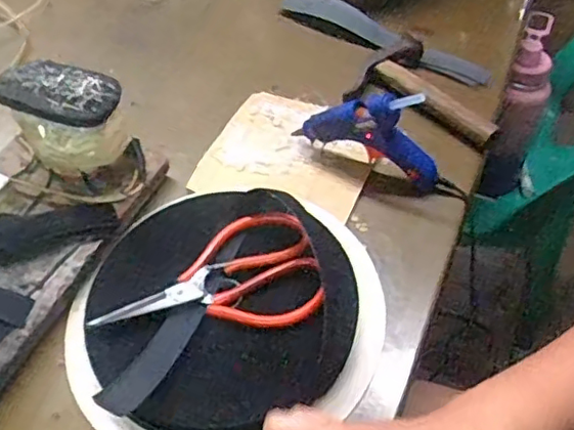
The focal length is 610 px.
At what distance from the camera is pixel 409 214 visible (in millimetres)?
563

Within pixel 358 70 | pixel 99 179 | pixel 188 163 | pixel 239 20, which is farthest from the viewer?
pixel 239 20

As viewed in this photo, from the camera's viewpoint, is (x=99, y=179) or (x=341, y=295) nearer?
(x=341, y=295)

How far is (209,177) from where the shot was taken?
0.598 metres

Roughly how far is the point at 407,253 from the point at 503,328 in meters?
0.179

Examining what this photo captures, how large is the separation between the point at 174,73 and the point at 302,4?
18.0 centimetres

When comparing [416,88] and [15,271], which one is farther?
[416,88]

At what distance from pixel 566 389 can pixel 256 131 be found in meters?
0.397

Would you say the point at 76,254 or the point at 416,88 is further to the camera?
the point at 416,88

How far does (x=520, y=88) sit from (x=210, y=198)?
523mm

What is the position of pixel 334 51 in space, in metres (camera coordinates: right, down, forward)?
(0.056, -0.195, 0.719)

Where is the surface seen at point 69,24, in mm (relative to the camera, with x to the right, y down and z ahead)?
(-265, -233, 750)

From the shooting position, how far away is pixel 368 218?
56.1cm

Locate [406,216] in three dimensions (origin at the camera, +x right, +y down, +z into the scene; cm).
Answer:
(11.2, 0.1, 56.2)

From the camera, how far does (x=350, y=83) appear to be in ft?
2.192

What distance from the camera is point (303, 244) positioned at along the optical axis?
498 mm

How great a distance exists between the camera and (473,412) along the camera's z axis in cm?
33.6

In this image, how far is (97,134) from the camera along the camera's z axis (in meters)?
0.510

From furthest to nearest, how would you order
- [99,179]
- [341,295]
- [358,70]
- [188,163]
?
1. [358,70]
2. [188,163]
3. [99,179]
4. [341,295]

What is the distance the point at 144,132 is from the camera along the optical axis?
0.633m

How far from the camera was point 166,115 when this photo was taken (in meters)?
0.665

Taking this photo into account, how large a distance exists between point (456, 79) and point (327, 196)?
225mm

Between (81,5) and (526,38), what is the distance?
0.597 metres
